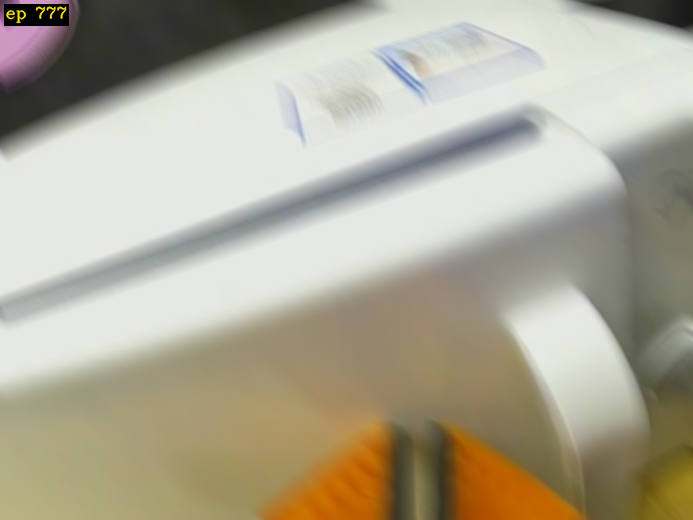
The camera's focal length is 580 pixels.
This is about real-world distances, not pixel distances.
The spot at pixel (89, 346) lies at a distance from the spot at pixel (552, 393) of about 0.10 m.
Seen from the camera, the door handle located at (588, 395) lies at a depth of 0.12 m.
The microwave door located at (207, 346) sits 0.12 m from the camera.
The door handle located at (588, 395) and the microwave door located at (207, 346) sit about 0.09 m from each other.
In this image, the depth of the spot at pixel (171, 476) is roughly 0.15 m.
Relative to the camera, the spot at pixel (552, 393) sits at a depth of 0.12 m.
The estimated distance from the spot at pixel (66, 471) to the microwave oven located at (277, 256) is 0.10 m.
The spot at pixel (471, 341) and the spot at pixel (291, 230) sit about 0.05 m from each other.
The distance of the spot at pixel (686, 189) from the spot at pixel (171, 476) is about 0.17 m.
